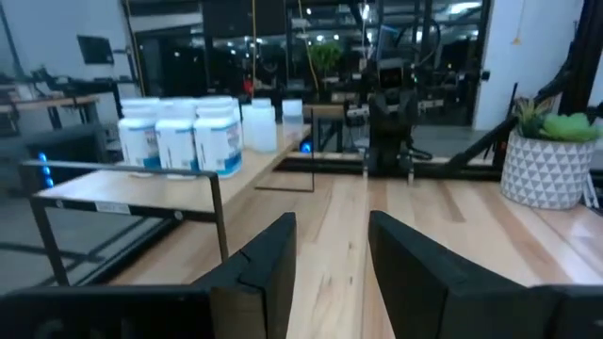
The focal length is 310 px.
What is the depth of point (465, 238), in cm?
47.2
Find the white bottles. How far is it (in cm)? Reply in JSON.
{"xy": [180, 137], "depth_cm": 30.7}
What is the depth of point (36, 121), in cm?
327.3
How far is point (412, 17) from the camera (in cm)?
376.7
